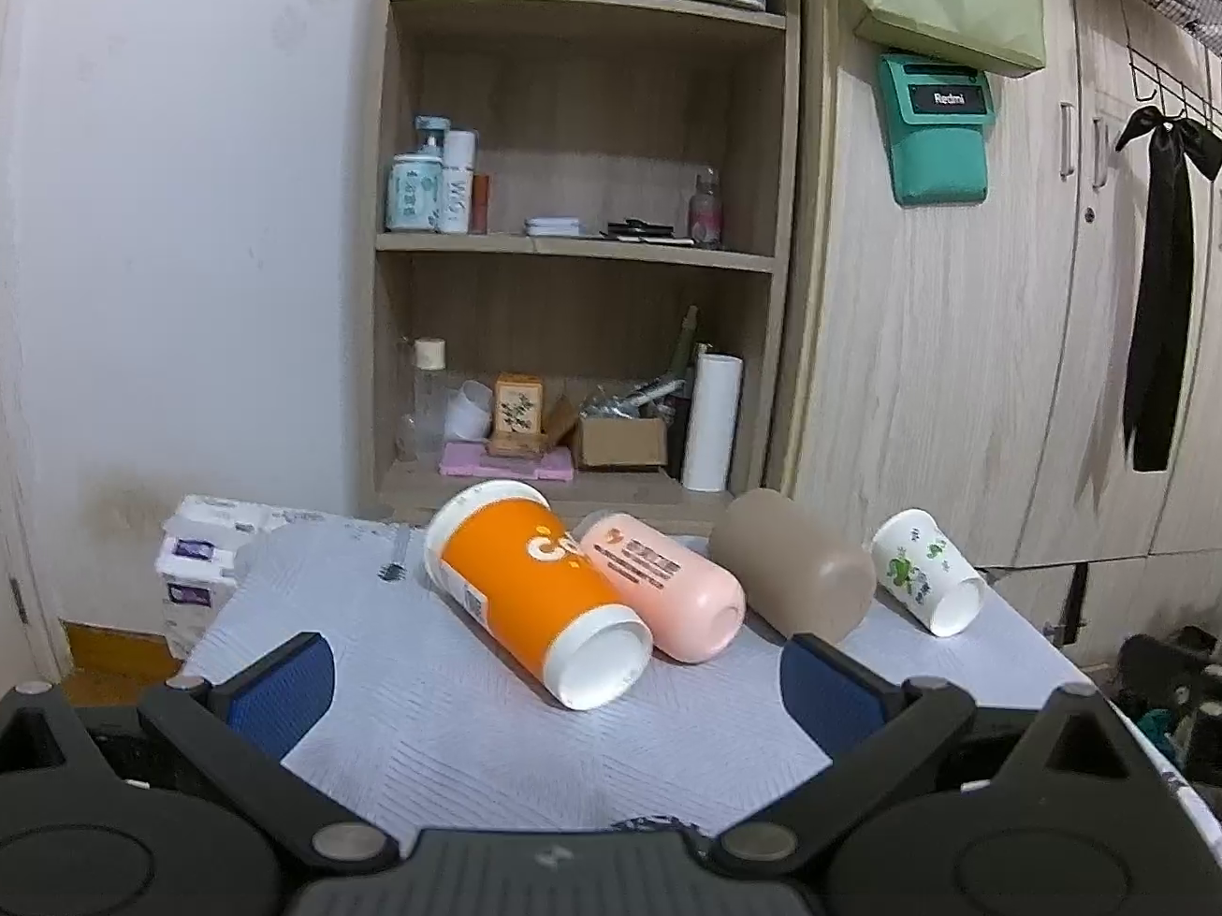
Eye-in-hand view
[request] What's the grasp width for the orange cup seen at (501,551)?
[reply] Just about 6.7cm.
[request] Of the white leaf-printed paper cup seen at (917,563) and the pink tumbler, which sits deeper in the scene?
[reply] The farther one is the white leaf-printed paper cup.
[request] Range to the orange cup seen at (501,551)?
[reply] Somewhere near 38.8cm.
